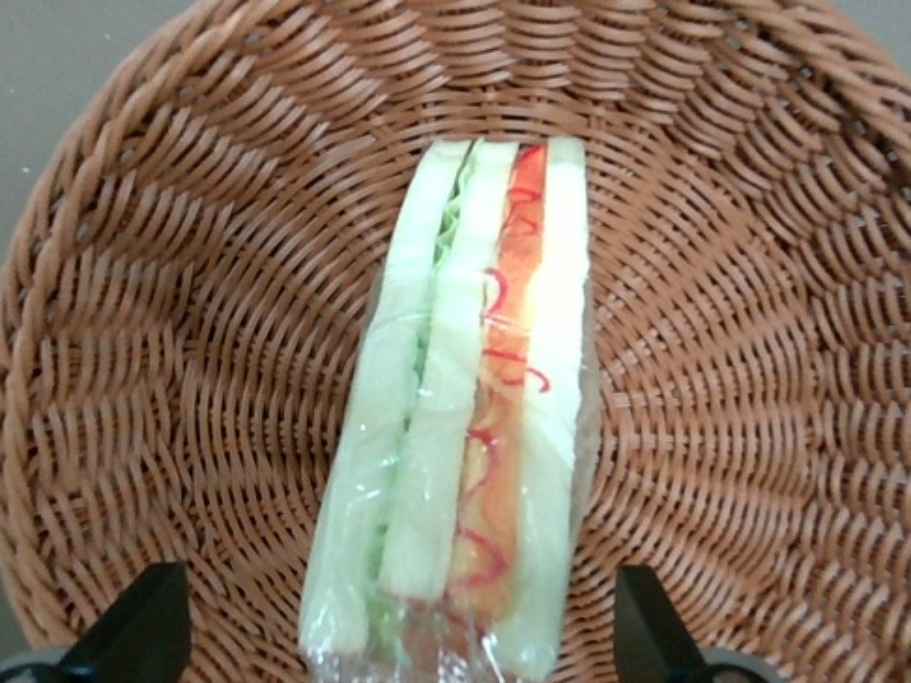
Prompt: Which way does the basket located at column 159, row 315 travel if it's shoved outward, away from the photo's middle, left or right?
Response: Left.

Prompt: A card covers exactly one half of the image, left or right. Which half must it be if the part of the basket located at column 159, row 315 is hidden?
Response: Left.

